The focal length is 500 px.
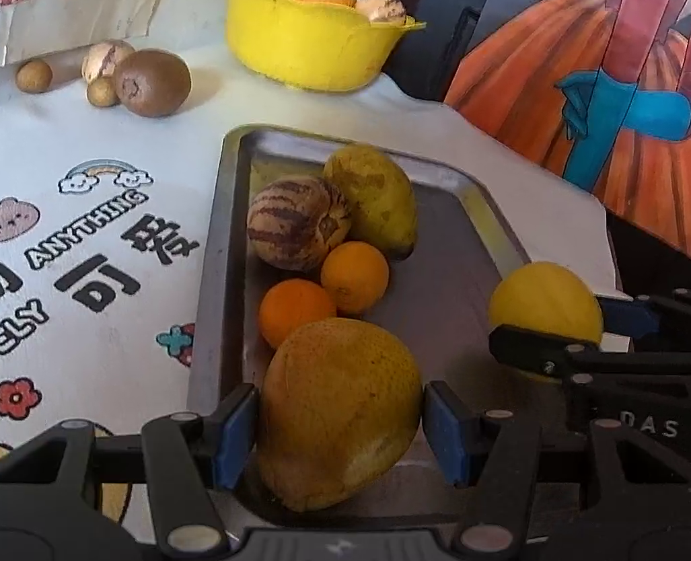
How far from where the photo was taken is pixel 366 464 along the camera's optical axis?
0.128 meters

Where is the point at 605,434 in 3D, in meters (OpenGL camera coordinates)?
(0.052, -0.031, -0.086)

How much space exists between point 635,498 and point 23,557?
0.294 ft

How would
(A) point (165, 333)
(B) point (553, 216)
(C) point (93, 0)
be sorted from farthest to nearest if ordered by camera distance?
(B) point (553, 216)
(C) point (93, 0)
(A) point (165, 333)

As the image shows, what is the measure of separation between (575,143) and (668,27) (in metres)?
0.269

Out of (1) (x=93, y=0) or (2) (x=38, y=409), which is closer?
(2) (x=38, y=409)

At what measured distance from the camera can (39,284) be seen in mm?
190

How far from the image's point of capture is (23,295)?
0.599 feet

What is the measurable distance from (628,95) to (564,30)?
0.500 ft

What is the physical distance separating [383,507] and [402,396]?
5.7 cm

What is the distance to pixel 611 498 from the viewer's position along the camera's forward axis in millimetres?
65

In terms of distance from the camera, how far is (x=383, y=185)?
265 mm

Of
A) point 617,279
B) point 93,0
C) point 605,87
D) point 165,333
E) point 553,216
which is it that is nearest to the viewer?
point 165,333

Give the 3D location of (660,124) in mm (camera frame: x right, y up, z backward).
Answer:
(533, 261, -692)

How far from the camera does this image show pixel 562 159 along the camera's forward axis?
2.571ft

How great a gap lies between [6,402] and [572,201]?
522 mm

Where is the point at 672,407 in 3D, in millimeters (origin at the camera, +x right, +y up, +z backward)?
(98, -39, -123)

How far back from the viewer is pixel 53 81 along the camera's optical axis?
32.5 centimetres

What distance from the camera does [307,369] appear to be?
13.7 centimetres

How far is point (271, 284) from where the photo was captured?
240 mm

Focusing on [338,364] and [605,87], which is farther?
[605,87]

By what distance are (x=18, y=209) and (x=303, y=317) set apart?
16.4 cm

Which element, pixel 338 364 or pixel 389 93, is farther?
pixel 389 93
